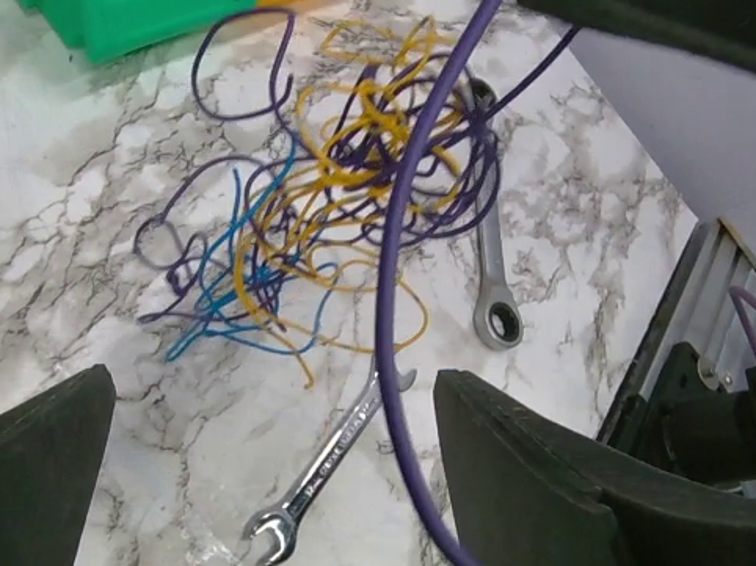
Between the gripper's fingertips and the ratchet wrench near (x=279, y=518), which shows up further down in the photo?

the ratchet wrench near (x=279, y=518)

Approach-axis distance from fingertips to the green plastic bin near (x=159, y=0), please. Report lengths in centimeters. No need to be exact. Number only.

25

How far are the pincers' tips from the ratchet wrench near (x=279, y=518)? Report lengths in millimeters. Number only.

171

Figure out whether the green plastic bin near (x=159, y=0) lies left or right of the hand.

left

